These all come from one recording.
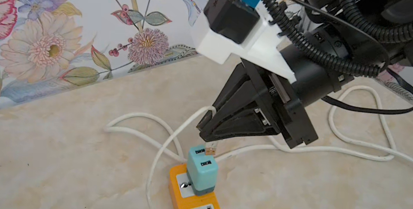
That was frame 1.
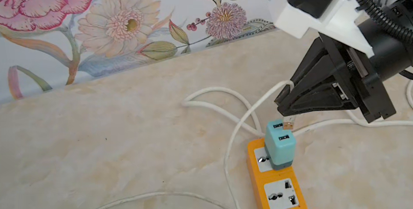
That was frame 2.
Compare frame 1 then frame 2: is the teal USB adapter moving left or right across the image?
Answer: right
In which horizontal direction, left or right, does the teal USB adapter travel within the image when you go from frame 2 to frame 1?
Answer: left
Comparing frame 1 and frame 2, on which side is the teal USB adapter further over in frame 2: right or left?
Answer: right
